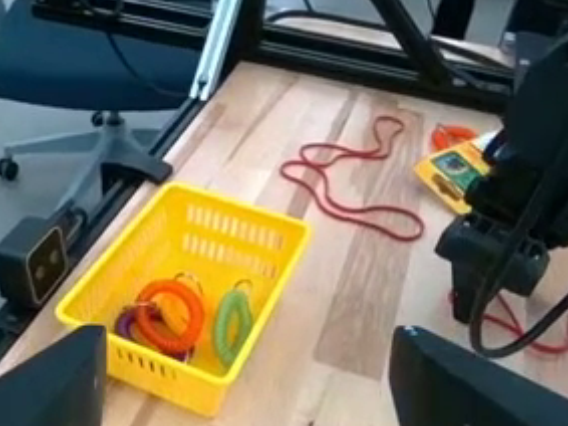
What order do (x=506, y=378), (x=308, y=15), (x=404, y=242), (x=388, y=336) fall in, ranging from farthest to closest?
(x=308, y=15)
(x=404, y=242)
(x=388, y=336)
(x=506, y=378)

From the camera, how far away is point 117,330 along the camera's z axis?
418mm

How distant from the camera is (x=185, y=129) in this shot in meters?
0.64

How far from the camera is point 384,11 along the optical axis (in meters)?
0.70

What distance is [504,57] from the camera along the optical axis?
2.754ft

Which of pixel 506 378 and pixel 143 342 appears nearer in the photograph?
pixel 506 378

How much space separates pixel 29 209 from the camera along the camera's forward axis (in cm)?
176.9

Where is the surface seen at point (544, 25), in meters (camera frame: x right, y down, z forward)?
(0.400, -0.291, 1.096)

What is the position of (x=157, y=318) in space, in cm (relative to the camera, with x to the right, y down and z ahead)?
(-8.5, 7.0, 42.6)

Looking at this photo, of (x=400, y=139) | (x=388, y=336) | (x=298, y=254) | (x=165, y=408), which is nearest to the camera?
(x=165, y=408)

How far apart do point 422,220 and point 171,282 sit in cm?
24.3

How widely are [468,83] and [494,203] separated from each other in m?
0.34

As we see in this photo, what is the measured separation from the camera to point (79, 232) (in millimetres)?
502

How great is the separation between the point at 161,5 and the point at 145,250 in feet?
1.58

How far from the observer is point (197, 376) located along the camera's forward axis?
0.35 m

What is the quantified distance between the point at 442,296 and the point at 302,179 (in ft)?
0.55

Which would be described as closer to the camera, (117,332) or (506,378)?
(506,378)

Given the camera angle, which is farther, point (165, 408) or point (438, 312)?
point (438, 312)

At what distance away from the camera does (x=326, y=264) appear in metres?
0.51

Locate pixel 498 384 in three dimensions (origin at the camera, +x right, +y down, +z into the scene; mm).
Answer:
(26, 21, 85)

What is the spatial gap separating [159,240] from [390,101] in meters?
0.36

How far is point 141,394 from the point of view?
1.293ft

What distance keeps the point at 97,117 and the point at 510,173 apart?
1860 mm
